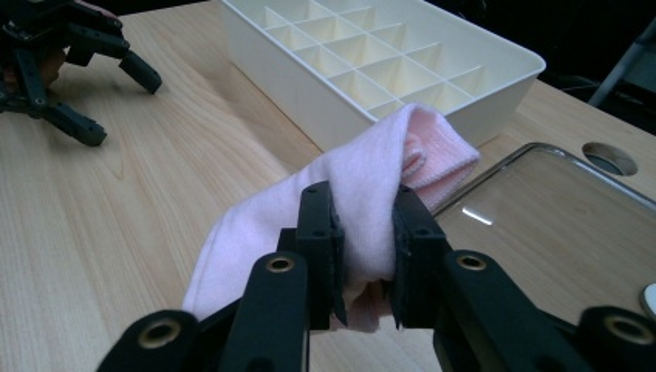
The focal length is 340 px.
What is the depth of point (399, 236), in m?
0.079
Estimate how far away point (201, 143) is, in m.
0.305
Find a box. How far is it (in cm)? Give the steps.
Position in the image: (415, 53)
Edges: (246, 75), (536, 75)
Span in the image = 536 - 246 = 290 px
Physical span ≈ 27.8 cm
Depth = focal length * physical span / span in the image = 340 * 27.8 / 290 = 32.6 cm
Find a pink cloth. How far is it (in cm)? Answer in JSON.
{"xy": [410, 151], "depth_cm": 10.5}
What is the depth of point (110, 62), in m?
0.390
